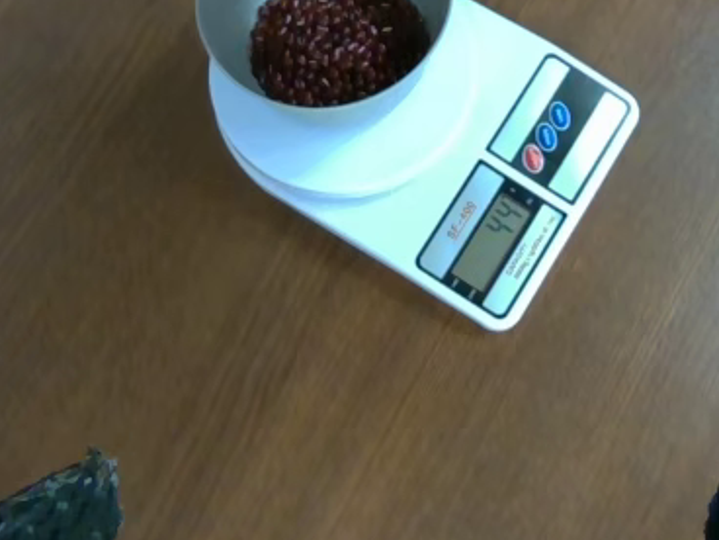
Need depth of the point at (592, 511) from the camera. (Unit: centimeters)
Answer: around 31.3 centimeters
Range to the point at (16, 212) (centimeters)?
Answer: around 39.2 centimeters
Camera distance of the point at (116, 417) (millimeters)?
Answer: around 358 millimeters
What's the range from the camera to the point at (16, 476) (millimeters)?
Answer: around 358 millimeters
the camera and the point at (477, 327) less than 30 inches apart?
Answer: yes
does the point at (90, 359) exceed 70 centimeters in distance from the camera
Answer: no
